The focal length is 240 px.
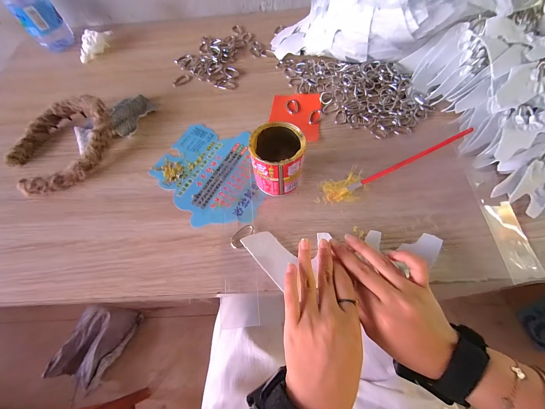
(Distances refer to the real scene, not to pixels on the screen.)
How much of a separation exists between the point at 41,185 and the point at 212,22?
1.514 feet

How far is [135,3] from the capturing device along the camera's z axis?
51.9 cm

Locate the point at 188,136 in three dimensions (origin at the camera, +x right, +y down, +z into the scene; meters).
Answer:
(-0.130, -0.106, 0.375)

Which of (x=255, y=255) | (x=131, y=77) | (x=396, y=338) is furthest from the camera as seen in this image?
(x=131, y=77)

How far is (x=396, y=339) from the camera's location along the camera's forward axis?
0.21 m

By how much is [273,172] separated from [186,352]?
87.2 centimetres

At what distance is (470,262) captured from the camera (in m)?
0.27

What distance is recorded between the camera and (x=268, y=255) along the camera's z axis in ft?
0.90

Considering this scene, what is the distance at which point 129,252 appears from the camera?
0.952ft

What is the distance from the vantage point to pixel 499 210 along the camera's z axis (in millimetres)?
299

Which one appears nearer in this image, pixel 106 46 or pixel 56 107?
pixel 56 107

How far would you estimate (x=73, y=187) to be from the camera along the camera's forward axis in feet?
1.12

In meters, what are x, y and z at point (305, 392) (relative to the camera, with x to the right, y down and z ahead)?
(0.027, 0.149, 0.192)

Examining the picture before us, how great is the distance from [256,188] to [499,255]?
0.951 ft

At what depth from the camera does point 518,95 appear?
0.28m

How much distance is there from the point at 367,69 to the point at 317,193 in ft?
0.82

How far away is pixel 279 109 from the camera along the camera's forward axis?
39.1 cm

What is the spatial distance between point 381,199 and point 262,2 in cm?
50.1

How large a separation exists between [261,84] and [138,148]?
231 millimetres

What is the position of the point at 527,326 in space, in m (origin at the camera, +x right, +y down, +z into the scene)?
(0.835, 0.399, 0.789)

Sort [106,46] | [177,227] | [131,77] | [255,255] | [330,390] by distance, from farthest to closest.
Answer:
[106,46]
[131,77]
[177,227]
[255,255]
[330,390]

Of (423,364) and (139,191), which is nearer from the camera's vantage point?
(423,364)

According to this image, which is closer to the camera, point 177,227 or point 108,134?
point 177,227
